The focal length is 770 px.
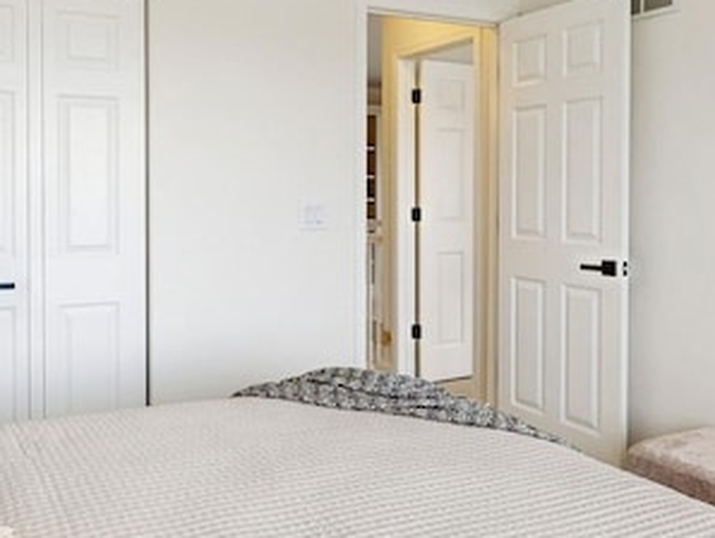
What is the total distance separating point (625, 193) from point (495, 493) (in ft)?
6.05

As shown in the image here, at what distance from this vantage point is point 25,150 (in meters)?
2.74

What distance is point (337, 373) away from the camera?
2.23m

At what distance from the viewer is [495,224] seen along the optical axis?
382 cm

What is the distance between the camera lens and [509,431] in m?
1.92

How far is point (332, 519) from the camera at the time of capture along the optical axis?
137 centimetres

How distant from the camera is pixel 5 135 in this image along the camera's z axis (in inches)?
107

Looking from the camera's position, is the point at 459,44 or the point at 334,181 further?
the point at 459,44

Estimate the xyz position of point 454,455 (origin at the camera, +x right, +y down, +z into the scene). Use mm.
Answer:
(203, 385, 1703)

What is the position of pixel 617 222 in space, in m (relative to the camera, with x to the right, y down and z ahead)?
(1.01, -0.19, 3.04)

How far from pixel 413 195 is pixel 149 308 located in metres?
2.26

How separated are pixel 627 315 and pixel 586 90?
92 cm

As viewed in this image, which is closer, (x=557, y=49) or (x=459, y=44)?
(x=557, y=49)

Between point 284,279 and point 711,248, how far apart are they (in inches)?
64.9

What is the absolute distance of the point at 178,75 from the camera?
2.93 meters

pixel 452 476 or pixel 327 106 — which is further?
pixel 327 106

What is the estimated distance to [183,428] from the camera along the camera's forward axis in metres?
1.88

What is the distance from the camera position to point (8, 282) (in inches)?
109

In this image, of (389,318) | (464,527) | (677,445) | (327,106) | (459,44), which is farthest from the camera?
(389,318)

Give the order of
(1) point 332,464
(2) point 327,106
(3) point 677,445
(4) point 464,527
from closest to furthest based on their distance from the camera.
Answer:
(4) point 464,527 < (1) point 332,464 < (3) point 677,445 < (2) point 327,106

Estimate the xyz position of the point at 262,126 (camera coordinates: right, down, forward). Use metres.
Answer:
(-0.39, -0.59, 3.12)

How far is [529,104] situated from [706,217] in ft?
3.05

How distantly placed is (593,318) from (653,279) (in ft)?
0.92
